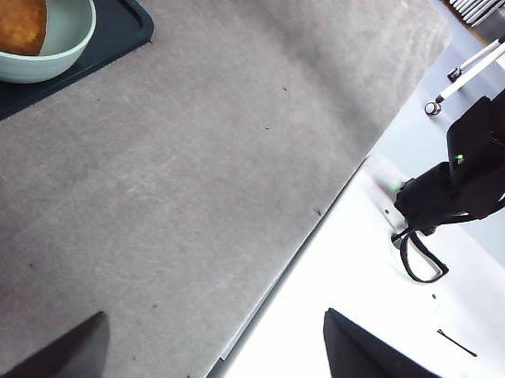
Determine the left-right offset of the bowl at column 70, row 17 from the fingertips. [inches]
left 4.9 inches

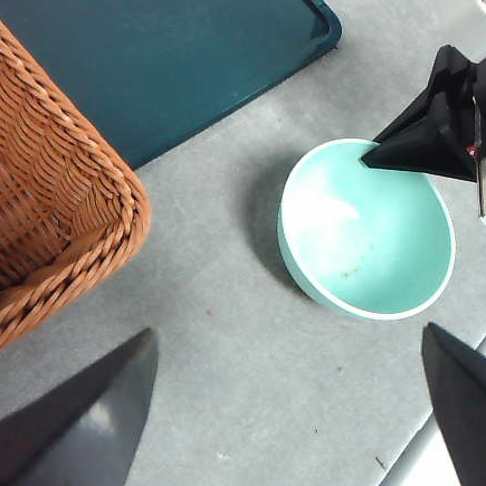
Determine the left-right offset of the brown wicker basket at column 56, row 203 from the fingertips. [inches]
left 5.4 inches

